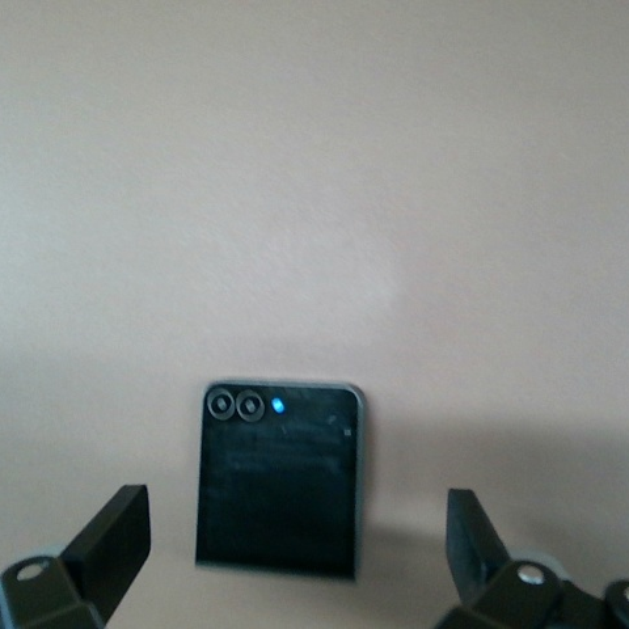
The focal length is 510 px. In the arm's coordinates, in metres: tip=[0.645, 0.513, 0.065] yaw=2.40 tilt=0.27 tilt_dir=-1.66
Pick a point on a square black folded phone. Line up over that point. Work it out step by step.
Square black folded phone: at (278, 478)
Spot straight below the gripper: (331, 468)
Gap right in the picture ≈ -0.024 m
Gap up in the picture ≈ -0.005 m
Picture right, in the arm's axes = (cos(yaw), sin(yaw)) = (cos(2.40), sin(2.40)) = (-0.737, 0.675)
Picture up, in the arm's axes = (-sin(yaw), cos(yaw)) = (-0.675, -0.737)
Move = gap right × picture right + gap up × picture up = -0.024 × (-0.737, 0.675) + (-0.005) × (-0.675, -0.737) = (0.021, -0.013) m
Target = tip + move = (0.645, 0.513) + (0.021, -0.013) = (0.666, 0.500) m
Length of the move = √(0.021² + (-0.013)²) = 0.025 m
Lined up before moving (within 0.02 m)? 0.025 ≥ 0.02, so no
